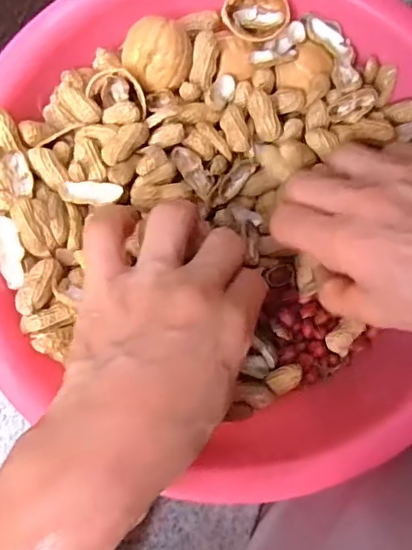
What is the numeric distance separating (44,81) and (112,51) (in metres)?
0.041

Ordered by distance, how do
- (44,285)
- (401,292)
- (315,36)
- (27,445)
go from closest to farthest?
(27,445)
(401,292)
(44,285)
(315,36)

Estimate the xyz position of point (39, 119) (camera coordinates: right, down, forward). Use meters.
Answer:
(-0.086, -0.081, 0.273)

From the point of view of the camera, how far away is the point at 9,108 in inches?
10.40

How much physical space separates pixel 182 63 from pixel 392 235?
0.463ft

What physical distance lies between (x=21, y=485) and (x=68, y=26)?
8.71 inches

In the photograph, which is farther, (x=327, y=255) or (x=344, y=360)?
(x=344, y=360)

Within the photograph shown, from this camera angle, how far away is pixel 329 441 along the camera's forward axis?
0.788ft

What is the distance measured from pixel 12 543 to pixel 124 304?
0.090 m

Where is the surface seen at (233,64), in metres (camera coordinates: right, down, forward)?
(0.015, -0.115, 0.279)

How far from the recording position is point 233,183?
293mm

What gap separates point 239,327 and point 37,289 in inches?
3.88

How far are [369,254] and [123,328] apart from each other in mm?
107

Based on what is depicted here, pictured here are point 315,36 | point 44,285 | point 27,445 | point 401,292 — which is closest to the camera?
point 27,445

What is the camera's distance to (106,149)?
266mm

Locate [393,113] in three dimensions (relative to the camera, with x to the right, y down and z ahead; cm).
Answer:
(10.1, -8.7, 27.2)

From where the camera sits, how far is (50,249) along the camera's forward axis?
25.5 cm

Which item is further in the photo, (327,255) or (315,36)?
(315,36)

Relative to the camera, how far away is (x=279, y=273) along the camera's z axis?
1.000 ft

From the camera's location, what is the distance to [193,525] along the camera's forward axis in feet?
0.988

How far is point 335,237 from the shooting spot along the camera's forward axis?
0.734ft

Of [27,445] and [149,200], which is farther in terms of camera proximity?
[149,200]

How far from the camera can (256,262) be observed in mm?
301
